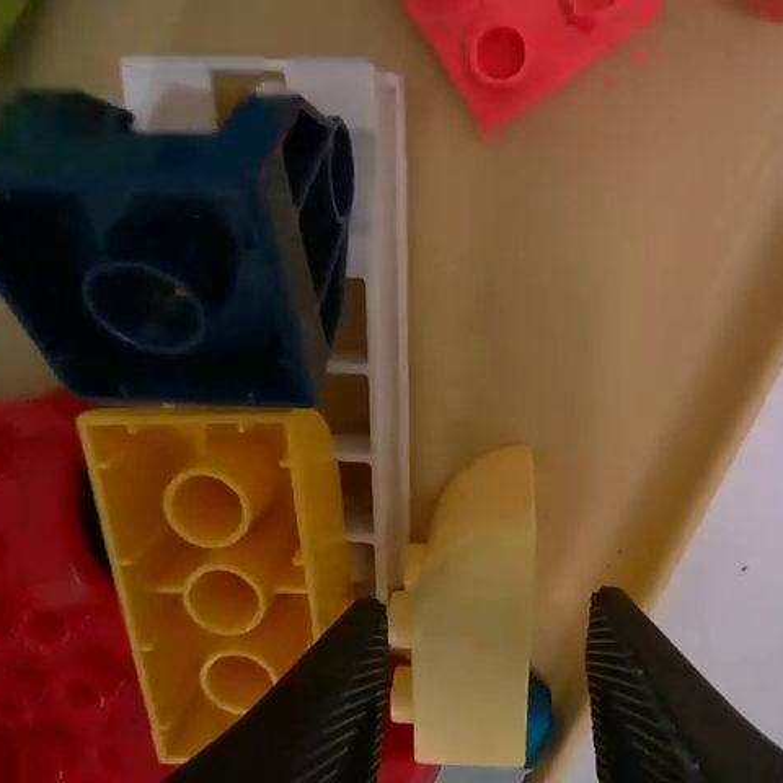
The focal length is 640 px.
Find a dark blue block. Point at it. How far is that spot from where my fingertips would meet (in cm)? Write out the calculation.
Where the fingertips would meet: pixel (490, 628), depth ≈ 9.5 cm
Dark blue block: pixel (170, 268), depth ≈ 6.6 cm
Ahead = object depth − fingertip depth = 6.6 − 9.5 = -2.9 cm
Right of the fingertips ≈ -3.3 cm
Down from the fingertips ≈ -4.8 cm
Total distance = √(ahead² + right² + down²) = √((-2.9)² + (-3.3)² + (-4.8)²) = 6.5 cm
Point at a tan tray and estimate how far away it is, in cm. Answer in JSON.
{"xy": [623, 260], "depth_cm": 11.4}
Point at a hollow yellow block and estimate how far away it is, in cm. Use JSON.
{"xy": [217, 504], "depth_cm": 9.6}
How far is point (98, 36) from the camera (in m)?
0.107
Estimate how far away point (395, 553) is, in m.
0.115
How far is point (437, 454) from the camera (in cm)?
12.8
